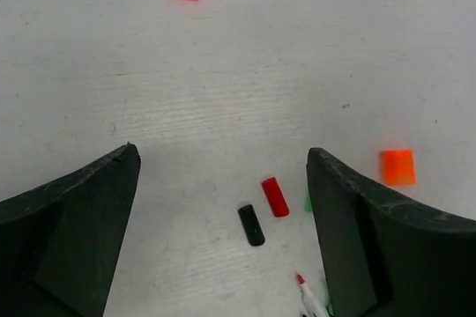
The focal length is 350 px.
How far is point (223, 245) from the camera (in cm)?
26.8
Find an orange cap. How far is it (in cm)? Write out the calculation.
Location: (396, 161)
Opposite edges: (395, 150), (398, 185)
Size in the image = √((398 - 395)² + (185 - 150)²) = 35 px
Real size ≈ 3.1 cm
Distance from the camera = focal length × real size / size in the image = 350 × 3.1 / 35 = 31.0 cm
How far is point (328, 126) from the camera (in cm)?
29.7
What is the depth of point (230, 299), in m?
0.265
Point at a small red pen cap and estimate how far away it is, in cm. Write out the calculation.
Location: (271, 187)
Opposite edges: (267, 179), (283, 216)
Size in the image = √((283 - 267)² + (216 - 179)²) = 40 px
Real size ≈ 3.2 cm
Distance from the camera = focal length × real size / size in the image = 350 × 3.2 / 40 = 28.0 cm
